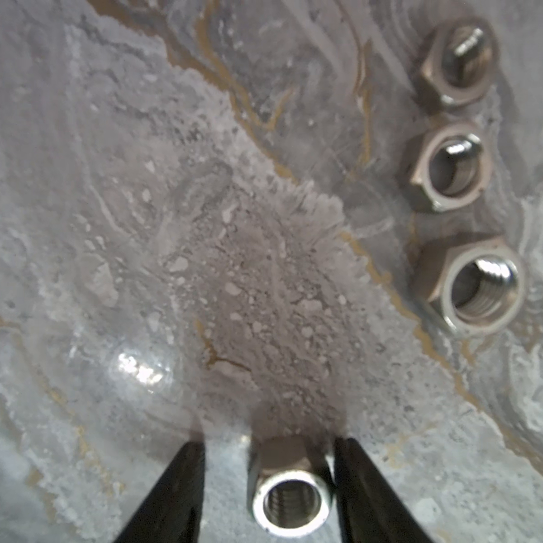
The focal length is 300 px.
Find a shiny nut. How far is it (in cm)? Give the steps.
Position in the image: (450, 153)
Endpoints: (408, 174), (491, 158)
Span in pixels = sqrt((491 - 408)^2 + (174 - 158)^2) = 85 px
Real span ≈ 2.0 cm
Distance = focal length * real span / span in pixels = 300 * 2.0 / 85 = 7.1 cm
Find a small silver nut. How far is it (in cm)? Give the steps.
Position in the image: (459, 64)
Endpoints: (428, 51), (494, 74)
Span in pixels = sqrt((494 - 428)^2 + (74 - 51)^2) = 70 px
Real span ≈ 1.6 cm
Distance = focal length * real span / span in pixels = 300 * 1.6 / 70 = 6.9 cm
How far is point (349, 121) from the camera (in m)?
0.076
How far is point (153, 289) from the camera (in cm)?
8.2
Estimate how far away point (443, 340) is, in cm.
9.1
